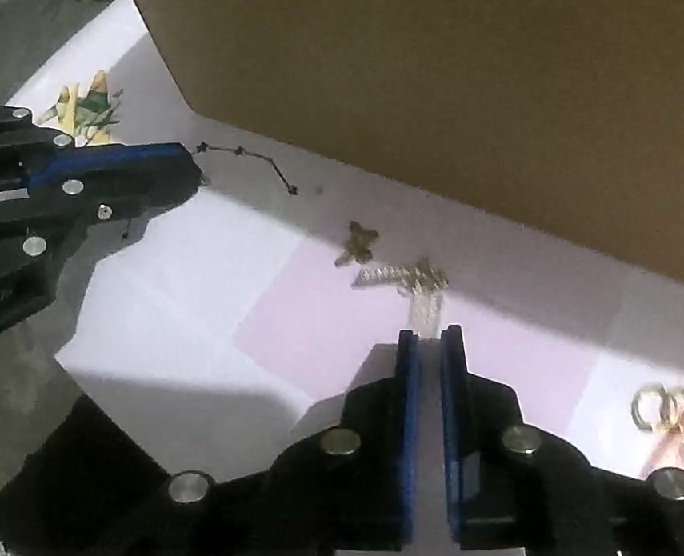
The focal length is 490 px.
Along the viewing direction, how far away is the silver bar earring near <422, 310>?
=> 5.3 in
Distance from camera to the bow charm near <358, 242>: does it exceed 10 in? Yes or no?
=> No
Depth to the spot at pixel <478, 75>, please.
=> 3.7 in
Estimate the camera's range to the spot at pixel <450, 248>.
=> 5.6 in
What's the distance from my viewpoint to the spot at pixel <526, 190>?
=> 4.8 in
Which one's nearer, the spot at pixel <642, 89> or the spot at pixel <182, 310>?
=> The spot at pixel <642, 89>
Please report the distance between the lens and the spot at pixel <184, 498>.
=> 2.8 in
